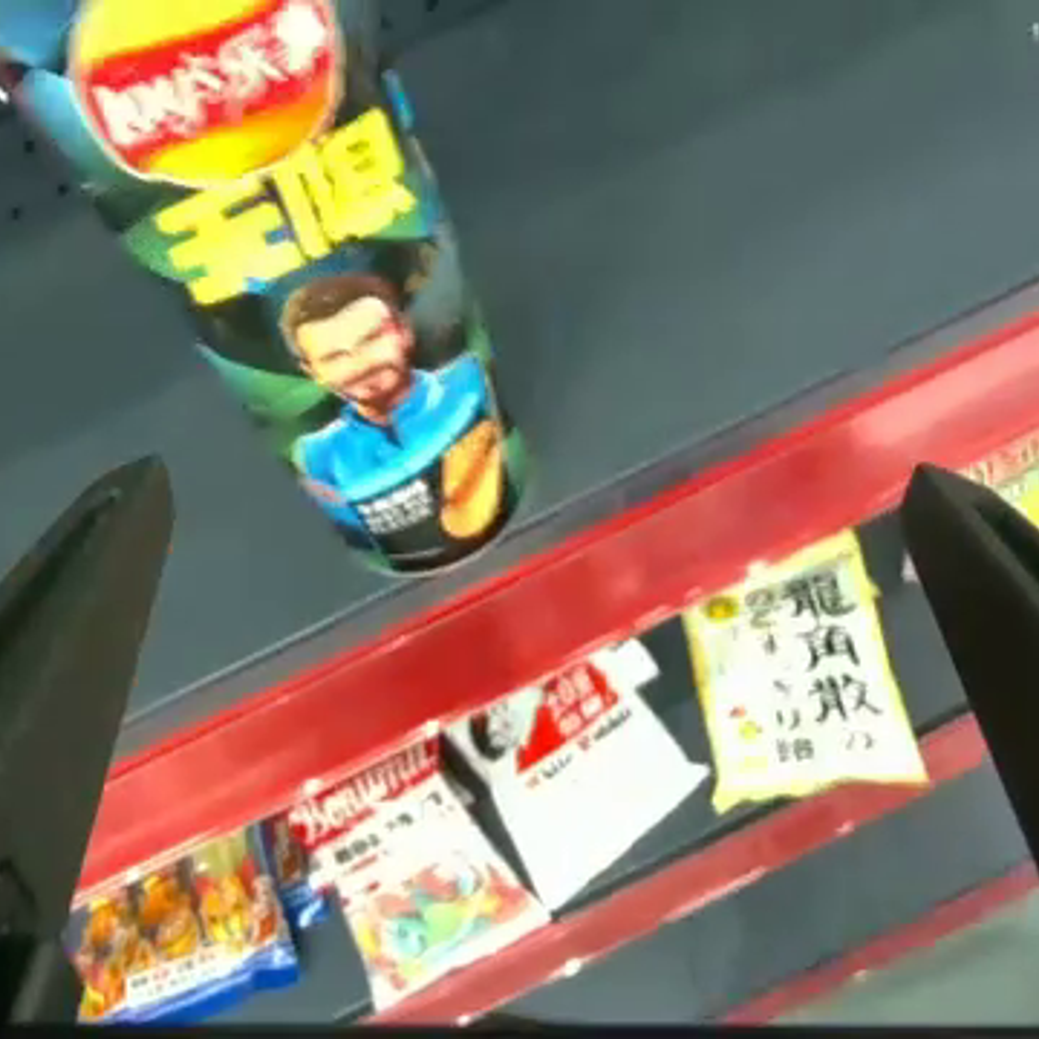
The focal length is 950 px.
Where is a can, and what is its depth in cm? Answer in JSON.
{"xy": [220, 114], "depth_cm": 16.6}
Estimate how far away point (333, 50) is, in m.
0.167
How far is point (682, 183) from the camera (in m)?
0.347
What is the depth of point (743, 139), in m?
0.351
